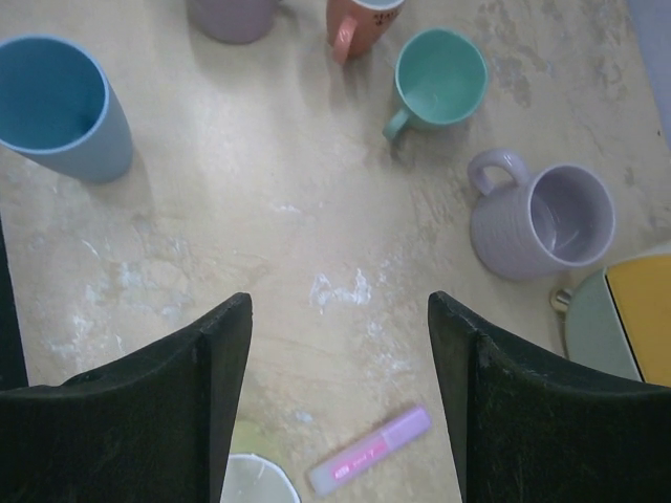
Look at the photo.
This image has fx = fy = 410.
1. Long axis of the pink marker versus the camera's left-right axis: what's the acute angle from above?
approx. 28 deg
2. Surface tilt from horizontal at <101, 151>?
approx. 84 deg
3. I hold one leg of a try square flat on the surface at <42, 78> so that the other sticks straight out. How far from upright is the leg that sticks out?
approx. 79 deg
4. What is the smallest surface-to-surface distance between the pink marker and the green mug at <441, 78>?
approx. 9.5 inches
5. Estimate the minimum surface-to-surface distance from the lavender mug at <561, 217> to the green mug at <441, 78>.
approx. 1.4 inches
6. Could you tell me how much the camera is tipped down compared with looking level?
approx. 76 deg
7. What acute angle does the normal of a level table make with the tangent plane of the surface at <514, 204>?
approx. 4 deg
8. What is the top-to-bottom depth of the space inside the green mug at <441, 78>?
approx. 1.9 inches
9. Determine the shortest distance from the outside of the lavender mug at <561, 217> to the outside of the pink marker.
approx. 5.8 inches
